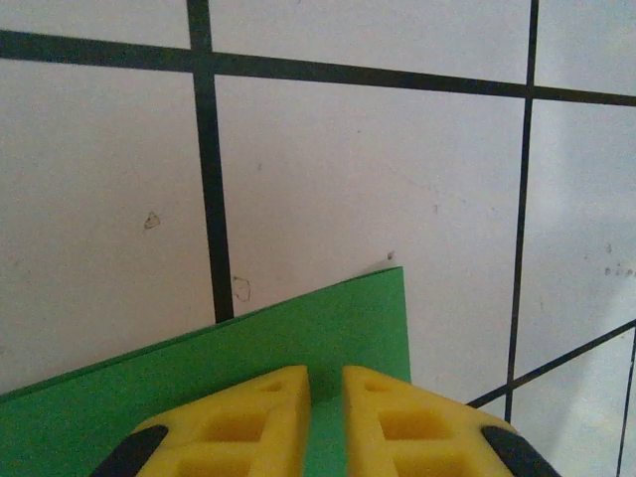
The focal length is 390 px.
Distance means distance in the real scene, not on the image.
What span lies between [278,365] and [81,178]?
5.4 cm

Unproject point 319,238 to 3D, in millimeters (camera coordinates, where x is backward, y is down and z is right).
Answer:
(-90, -1, 1)

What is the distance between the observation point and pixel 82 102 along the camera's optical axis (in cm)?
6.3

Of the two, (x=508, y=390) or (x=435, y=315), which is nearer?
(x=435, y=315)

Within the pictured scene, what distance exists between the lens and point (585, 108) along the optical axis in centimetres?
13.7

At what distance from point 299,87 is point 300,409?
2.57 inches

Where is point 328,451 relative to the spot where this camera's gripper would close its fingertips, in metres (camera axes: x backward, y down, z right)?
(-0.006, 0.020, 0.002)

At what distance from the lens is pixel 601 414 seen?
18.4 cm

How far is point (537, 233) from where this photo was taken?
13.3cm

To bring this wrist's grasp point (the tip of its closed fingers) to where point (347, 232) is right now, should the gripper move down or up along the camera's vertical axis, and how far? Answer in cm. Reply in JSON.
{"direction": "up", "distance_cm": 3.6}

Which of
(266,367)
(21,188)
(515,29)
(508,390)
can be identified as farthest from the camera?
(508,390)

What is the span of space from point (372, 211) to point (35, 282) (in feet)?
0.227

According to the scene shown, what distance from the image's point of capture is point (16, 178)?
0.060m

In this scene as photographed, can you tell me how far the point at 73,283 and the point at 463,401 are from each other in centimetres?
11.7

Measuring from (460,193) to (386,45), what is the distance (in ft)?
0.148

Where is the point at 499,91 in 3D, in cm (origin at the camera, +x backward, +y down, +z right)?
(-11.3, -4.3, 5.3)

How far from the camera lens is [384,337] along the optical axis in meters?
0.102

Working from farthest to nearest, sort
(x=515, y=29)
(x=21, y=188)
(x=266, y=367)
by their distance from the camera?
1. (x=515, y=29)
2. (x=266, y=367)
3. (x=21, y=188)

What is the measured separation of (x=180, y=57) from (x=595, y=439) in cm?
23.2

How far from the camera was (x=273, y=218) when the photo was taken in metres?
0.083

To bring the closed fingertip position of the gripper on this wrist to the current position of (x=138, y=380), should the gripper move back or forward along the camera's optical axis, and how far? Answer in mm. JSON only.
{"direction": "back", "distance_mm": 21}

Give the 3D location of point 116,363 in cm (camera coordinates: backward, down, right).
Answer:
(-7.1, 2.2, -3.6)

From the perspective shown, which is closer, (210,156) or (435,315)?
(210,156)

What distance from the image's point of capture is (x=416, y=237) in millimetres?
105

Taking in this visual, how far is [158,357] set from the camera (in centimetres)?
7.4

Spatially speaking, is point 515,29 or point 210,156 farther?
point 515,29

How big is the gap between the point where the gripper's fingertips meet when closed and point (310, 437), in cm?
1.5
